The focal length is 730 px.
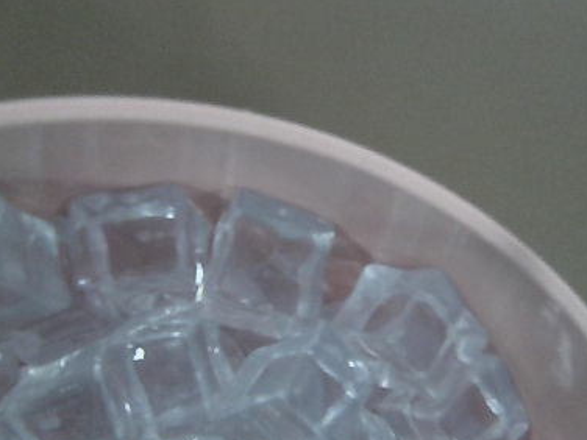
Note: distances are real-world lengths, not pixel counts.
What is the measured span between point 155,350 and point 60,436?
0.026 metres

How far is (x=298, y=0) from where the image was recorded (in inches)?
8.54

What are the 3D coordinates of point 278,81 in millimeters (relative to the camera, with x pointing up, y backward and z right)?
(41, -216, -4)

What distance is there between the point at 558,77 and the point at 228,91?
0.337ft

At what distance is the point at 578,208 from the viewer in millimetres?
224

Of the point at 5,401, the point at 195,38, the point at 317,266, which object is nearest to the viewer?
the point at 5,401

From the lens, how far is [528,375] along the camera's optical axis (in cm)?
18.9

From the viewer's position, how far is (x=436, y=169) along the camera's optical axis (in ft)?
0.723

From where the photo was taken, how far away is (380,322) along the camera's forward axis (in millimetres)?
174

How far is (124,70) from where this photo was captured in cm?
21.3

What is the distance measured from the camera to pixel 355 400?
0.167 meters

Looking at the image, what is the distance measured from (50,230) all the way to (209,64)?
0.255 ft

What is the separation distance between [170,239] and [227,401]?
0.039 meters

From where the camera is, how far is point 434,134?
220 millimetres

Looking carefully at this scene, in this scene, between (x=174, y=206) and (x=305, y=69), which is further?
(x=305, y=69)

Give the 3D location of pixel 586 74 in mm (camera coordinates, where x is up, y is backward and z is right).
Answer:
(47, -225, 93)

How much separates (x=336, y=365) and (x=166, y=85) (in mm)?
97

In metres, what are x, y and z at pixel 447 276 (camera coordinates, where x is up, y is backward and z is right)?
(-0.015, -0.191, 0.041)

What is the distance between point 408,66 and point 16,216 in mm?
121

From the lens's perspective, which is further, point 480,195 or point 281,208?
point 480,195

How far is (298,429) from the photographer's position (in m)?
0.162

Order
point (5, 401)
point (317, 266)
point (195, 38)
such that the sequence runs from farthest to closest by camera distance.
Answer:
point (195, 38) > point (317, 266) > point (5, 401)
